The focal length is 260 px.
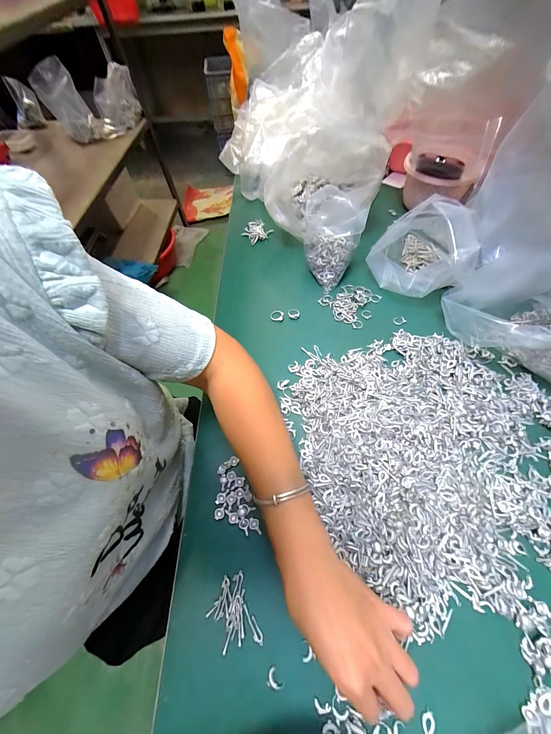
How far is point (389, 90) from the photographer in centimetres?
52.3

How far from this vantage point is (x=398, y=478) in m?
0.30

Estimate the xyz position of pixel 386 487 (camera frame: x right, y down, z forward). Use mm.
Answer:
(126, 137, 300)

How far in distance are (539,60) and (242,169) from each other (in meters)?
0.58

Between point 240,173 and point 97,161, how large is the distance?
1.02 meters

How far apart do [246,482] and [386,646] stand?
185 millimetres

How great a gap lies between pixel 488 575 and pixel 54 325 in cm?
43.7

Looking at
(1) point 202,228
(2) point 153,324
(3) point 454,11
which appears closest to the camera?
(2) point 153,324

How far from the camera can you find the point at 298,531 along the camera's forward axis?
23.3 centimetres

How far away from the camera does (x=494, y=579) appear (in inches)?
10.38

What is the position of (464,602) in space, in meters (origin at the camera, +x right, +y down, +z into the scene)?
(0.187, 0.234, 0.261)

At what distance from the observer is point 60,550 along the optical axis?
0.551 ft

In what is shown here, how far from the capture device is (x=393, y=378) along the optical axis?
38.3 centimetres

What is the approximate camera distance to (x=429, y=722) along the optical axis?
0.22 m

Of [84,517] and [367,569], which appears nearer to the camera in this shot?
[84,517]

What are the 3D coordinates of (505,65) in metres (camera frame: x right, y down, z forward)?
(0.407, -0.535, 0.468)

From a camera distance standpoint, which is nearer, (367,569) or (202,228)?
(367,569)

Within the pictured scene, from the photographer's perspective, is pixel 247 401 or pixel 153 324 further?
pixel 247 401

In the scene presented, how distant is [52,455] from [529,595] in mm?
437

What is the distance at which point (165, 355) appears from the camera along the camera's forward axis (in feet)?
0.77

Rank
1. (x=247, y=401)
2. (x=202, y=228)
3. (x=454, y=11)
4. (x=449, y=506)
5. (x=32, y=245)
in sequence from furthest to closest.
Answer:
(x=202, y=228)
(x=454, y=11)
(x=449, y=506)
(x=247, y=401)
(x=32, y=245)

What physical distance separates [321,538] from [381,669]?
0.09 meters

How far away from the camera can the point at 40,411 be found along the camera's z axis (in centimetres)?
16.3
